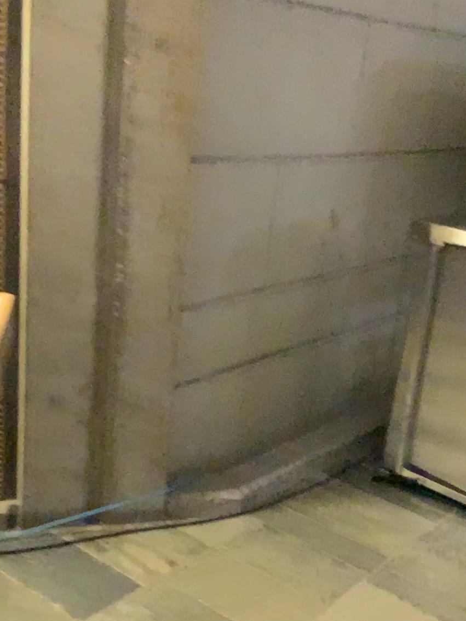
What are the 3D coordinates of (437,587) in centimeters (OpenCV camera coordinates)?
(48, 65, 198)

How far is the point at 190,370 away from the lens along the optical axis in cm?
242

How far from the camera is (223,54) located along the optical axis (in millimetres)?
2184

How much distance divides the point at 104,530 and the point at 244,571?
0.36m

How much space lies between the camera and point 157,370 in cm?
214

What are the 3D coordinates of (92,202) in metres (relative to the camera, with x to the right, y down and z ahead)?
(-0.30, -0.23, 1.92)

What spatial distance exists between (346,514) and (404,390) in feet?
1.29

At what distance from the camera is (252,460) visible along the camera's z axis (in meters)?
2.47

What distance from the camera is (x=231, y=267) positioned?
8.03 ft

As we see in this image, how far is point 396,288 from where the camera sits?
10.2ft

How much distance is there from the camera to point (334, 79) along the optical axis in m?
2.57

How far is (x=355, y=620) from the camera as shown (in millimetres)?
1834

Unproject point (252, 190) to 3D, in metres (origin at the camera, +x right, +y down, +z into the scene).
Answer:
(0.05, -0.33, 2.42)

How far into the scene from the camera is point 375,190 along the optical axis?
2.91 m

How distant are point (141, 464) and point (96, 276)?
20.4 inches
